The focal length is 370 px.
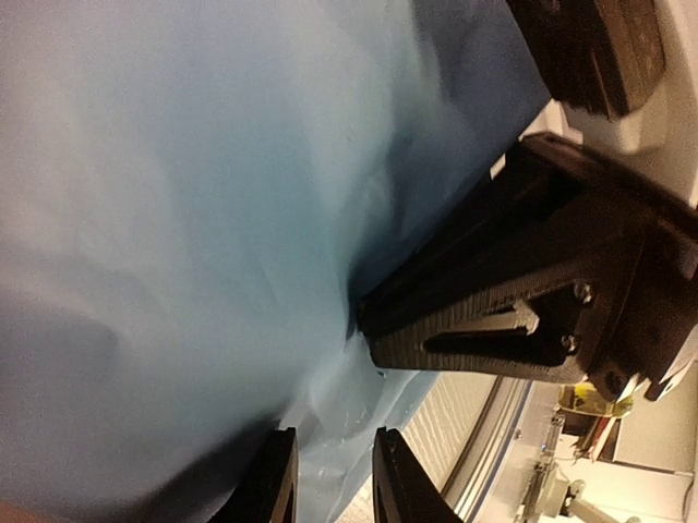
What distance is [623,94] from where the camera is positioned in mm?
63

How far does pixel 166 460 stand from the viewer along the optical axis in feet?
0.23

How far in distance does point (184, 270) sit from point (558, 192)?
110 mm

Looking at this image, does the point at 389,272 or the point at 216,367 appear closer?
the point at 216,367

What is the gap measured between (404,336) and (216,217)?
0.06 m

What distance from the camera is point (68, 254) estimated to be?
52 millimetres

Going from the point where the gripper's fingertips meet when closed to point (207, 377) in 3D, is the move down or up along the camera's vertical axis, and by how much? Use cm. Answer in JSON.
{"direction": "up", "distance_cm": 2.4}

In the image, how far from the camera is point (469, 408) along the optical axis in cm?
22.0

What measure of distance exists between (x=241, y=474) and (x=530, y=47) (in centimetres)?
14.3

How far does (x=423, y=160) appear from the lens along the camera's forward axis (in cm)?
10.9

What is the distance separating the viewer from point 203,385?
75mm

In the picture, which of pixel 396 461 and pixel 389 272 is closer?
pixel 396 461

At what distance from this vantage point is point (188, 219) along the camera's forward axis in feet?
0.23

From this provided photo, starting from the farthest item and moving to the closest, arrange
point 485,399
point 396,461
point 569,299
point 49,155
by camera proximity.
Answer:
point 485,399, point 569,299, point 396,461, point 49,155

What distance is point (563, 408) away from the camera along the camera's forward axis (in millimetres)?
676

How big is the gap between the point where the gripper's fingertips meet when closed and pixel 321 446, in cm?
1.9

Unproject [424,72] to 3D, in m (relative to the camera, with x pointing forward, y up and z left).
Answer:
(0.097, 0.053, -0.025)

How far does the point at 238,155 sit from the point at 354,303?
0.06 meters

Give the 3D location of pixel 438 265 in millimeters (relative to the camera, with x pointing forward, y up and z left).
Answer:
(107, -3, -29)

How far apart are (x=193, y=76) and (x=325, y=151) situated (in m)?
0.04

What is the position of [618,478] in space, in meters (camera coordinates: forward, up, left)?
(3.215, -2.880, -3.586)

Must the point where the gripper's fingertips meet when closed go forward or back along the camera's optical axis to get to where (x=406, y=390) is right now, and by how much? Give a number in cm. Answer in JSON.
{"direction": "forward", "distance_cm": 4.8}

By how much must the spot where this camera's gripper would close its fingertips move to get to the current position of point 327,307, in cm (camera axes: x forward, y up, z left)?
(0.8, 3.7, 0.4)

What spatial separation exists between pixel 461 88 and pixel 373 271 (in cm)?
6.5

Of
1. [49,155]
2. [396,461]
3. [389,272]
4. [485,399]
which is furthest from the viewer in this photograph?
[485,399]

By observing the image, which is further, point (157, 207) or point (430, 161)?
point (430, 161)

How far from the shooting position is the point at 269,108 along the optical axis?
0.07 meters
